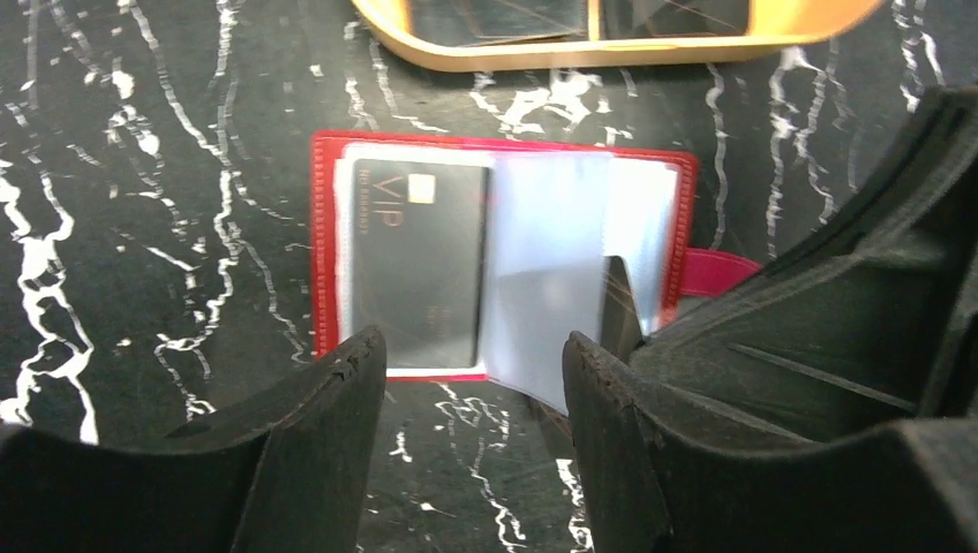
[request] L/R offset to the tan-yellow oval tray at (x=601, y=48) from the tips? [millimetres]
[reply] Right by 44 mm.
[request] how far forward must the claw go to be level with the red card holder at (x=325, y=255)
[millimetres]
[reply] Approx. 55 mm.
[request] Compute the distance between the fingertips and the black credit card. [millimetres]
[reply] Approx. 61 mm.
